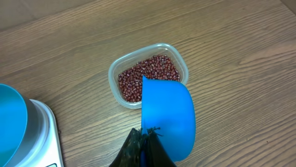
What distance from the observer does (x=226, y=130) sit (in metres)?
0.335

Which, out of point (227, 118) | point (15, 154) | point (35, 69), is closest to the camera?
point (15, 154)

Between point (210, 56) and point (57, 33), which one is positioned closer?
point (210, 56)

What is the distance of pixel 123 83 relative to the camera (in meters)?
0.339

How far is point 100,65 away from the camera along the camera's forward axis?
39.8 cm

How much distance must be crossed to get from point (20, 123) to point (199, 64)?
0.431m

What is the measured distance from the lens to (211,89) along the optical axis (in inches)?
14.57

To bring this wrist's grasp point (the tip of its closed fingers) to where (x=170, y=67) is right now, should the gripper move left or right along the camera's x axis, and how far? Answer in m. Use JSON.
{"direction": "right", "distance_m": 0.054}

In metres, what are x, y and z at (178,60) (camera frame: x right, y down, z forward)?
(0.069, -0.048, 0.325)

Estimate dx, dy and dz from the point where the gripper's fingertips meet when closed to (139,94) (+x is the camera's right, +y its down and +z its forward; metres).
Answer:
(-0.015, -0.009, 0.226)

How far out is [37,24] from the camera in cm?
45.0

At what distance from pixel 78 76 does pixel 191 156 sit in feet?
1.079

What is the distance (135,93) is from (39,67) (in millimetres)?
281

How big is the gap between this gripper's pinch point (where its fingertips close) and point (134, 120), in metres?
0.257

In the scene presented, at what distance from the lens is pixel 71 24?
449 millimetres

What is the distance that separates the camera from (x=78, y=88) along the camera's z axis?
0.375 metres

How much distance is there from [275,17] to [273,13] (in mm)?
13

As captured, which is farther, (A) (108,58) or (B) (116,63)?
(A) (108,58)

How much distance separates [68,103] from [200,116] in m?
0.316

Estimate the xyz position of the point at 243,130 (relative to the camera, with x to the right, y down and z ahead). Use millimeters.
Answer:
(217, 108, 334)

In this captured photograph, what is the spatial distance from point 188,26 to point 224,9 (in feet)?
0.449

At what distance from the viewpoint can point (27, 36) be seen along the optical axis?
43.5 centimetres

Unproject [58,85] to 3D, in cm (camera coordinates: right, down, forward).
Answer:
(-22.4, 0.7, 37.8)

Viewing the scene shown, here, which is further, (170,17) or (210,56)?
(170,17)

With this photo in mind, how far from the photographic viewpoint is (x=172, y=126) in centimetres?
9.7

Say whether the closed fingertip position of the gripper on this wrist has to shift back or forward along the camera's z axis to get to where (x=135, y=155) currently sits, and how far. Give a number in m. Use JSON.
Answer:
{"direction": "back", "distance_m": 0.033}

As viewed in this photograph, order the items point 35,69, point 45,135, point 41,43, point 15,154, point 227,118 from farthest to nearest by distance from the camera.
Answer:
1. point 41,43
2. point 35,69
3. point 227,118
4. point 45,135
5. point 15,154
